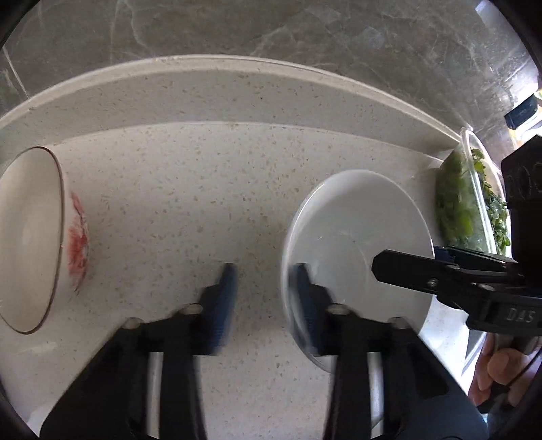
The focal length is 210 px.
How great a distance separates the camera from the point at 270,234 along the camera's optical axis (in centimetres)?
15.6

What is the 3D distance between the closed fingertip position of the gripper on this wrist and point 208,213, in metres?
0.06

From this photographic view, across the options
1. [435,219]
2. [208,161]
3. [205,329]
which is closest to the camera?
[205,329]

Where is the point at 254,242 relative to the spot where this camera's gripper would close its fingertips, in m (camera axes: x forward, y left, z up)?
(0.021, 0.009, 0.020)

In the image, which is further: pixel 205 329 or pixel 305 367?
pixel 305 367

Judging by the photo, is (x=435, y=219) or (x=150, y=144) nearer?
(x=150, y=144)

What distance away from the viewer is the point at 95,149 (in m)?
0.13

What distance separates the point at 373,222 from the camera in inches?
6.14

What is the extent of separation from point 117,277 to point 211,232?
81 millimetres

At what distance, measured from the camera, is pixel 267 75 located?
0.13 m

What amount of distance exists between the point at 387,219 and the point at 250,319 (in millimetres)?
132

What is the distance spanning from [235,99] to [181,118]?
0.172 ft

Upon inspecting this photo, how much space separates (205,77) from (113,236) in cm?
13.7

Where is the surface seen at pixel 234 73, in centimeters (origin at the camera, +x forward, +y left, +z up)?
(12.4, 2.4, 11.0)

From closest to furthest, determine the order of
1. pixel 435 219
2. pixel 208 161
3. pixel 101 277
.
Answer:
1. pixel 101 277
2. pixel 208 161
3. pixel 435 219

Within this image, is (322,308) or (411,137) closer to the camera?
(322,308)

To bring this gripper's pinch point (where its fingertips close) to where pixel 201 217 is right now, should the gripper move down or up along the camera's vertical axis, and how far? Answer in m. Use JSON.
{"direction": "up", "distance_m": 0.039}

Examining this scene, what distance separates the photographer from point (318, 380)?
13.3 cm

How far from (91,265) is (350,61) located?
10.04 inches

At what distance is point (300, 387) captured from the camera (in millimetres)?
128

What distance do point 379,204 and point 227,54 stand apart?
0.16 metres

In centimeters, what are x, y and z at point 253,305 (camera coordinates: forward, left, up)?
(14.0, 1.0, -5.9)

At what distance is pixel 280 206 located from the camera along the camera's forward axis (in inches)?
6.43

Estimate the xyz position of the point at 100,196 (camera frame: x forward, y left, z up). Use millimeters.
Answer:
(127, 134, 21)

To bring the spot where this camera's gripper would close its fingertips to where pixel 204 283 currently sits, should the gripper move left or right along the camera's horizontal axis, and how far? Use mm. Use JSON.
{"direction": "left", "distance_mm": 43}

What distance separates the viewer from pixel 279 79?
133 millimetres

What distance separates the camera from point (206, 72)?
11.8 centimetres
